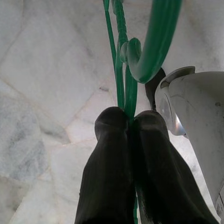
[INFO] estimated depth of the floor at <20, 93> (centimeters): 65.9
[INFO] 3D distance between the surface at <63, 35> and the floor at <20, 93> (centimeters): 25.1
[INFO] the surface at <63, 35> z distance from camera (centimeters): 59.3
[INFO] the surface at <180, 166> range from camera (centimeters): 6.6
[INFO] measured depth of the surface at <179, 90> (centimeters): 22.7
[INFO] viewer distance to the surface at <23, 122> (centimeters): 68.3
[INFO] the surface at <43, 49> vs the surface at <188, 129> depth delta (centimeters): 42.9
